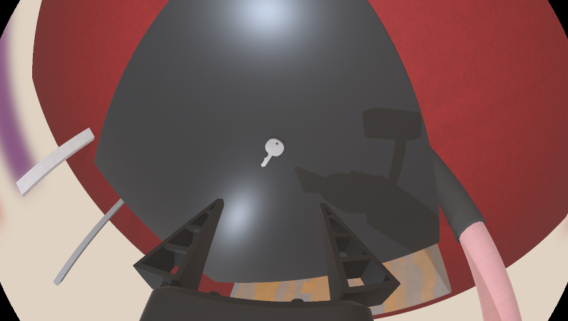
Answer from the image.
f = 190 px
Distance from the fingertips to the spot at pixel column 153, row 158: 34.8 centimeters.
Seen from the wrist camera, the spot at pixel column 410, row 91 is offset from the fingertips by 17.3 centimeters right.
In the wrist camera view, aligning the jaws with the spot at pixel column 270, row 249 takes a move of 2.5 centimeters left and 29.0 centimeters down.
